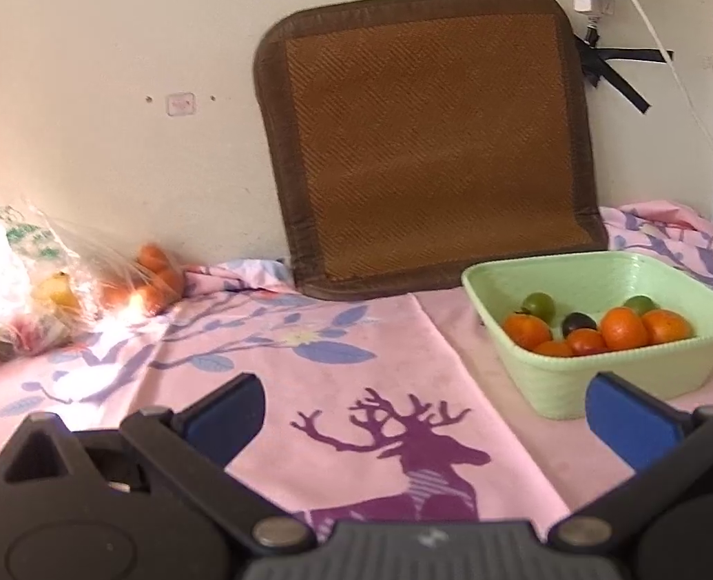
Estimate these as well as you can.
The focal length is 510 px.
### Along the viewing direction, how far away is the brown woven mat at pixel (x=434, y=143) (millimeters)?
The depth is 546mm.

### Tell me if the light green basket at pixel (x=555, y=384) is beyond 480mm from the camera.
nope

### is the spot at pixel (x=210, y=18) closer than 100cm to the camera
yep

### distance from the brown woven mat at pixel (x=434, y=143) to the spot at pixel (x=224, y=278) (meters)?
About 0.276m, straight-line.

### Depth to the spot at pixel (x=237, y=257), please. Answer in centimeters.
58.8cm, roughly.

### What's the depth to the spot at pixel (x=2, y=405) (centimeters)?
The camera is 32.9cm from the spot at pixel (x=2, y=405).

